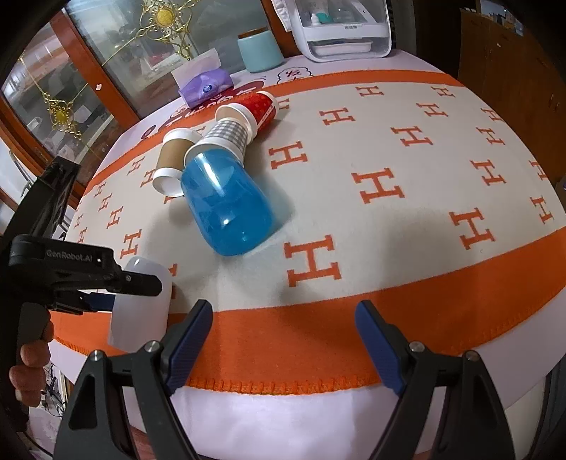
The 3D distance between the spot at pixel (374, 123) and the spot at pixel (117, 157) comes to 70.3 cm.
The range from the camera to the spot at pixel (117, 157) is 49.2 cm.
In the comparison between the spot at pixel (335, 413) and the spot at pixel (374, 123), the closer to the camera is the spot at pixel (335, 413).
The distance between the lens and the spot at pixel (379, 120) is 25.6 cm.
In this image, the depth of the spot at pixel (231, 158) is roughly 20.5 cm.
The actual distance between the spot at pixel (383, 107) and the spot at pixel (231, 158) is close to 25.9 cm.
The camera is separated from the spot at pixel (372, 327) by 9.0 cm.
